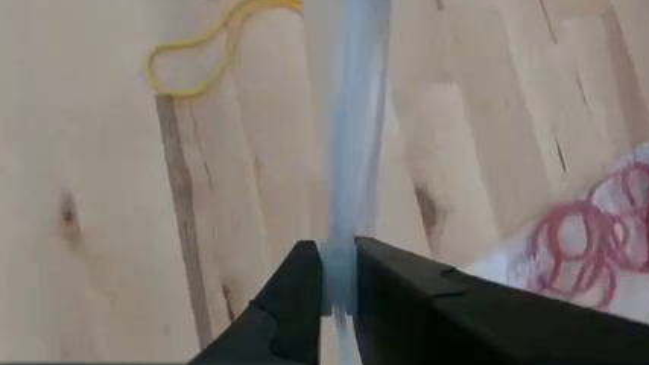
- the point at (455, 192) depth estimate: 0.291 m
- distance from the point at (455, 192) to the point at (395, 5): 0.117 m
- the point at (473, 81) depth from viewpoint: 0.305 m
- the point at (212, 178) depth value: 0.252 m
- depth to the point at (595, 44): 0.335 m
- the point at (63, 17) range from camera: 0.242 m
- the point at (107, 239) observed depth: 0.233 m
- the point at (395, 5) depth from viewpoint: 0.298 m
